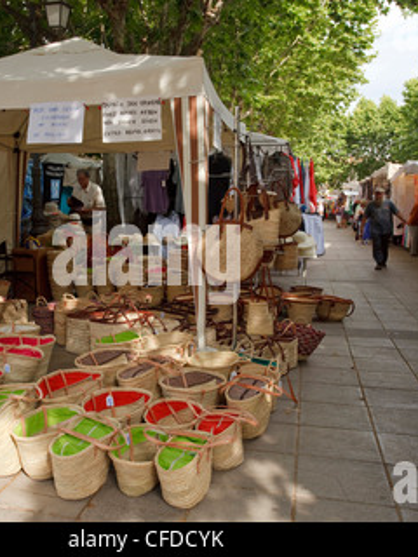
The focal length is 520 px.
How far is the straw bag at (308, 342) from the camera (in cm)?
482.0
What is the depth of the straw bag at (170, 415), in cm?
314.1
